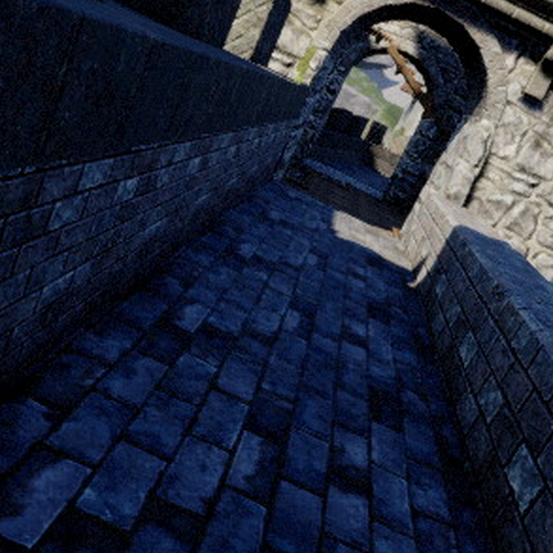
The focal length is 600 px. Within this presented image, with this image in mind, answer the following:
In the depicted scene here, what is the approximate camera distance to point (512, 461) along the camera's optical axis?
11.5 feet

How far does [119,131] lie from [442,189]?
8.65 meters

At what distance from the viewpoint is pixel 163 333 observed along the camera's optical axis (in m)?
4.00

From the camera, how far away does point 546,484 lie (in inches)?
120

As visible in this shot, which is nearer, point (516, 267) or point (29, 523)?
point (29, 523)

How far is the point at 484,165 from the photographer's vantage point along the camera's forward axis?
1036cm

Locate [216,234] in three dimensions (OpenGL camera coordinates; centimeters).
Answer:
(-62, 42, -636)

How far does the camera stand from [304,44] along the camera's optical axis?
10257mm

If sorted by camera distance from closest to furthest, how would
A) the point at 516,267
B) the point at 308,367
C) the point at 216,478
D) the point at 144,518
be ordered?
the point at 144,518
the point at 216,478
the point at 308,367
the point at 516,267

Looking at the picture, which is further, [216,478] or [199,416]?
[199,416]

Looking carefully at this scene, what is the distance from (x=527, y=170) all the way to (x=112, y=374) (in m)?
9.04

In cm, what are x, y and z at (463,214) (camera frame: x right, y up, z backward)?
(290, 95, -926)

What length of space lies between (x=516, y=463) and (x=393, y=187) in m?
15.5

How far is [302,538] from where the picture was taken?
108 inches

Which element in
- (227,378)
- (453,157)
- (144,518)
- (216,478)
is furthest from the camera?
(453,157)

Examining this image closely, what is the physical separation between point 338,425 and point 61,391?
1729 mm

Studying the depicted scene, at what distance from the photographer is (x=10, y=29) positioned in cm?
164

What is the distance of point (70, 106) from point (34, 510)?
150cm

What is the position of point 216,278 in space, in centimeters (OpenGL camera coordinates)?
(-51, -3, -523)

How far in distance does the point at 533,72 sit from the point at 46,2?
975 cm

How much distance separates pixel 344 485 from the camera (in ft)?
10.8

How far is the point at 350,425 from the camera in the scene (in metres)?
3.91

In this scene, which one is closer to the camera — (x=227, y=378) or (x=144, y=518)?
(x=144, y=518)
